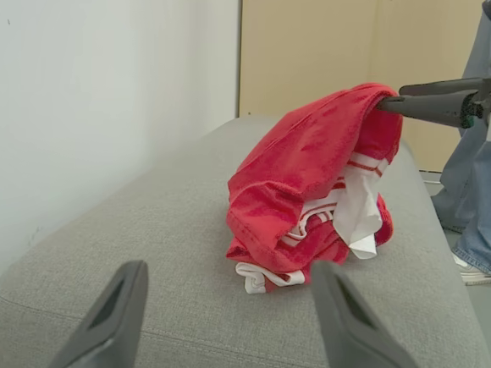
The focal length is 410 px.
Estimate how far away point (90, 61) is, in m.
0.94
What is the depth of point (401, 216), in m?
0.63
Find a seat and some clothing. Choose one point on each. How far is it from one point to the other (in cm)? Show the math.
Seat: pixel (238, 361), depth ≈ 39.5 cm
Clothing: pixel (306, 175), depth ≈ 41.4 cm
Gap across the image ≈ 19.5 cm
Depth gap = 41.4 - 39.5 = 1.9 cm
Distance = √(gap across the image² + depth gap²) = √(19.5² + 1.9²) = 19.6 cm
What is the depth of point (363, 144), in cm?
40.8
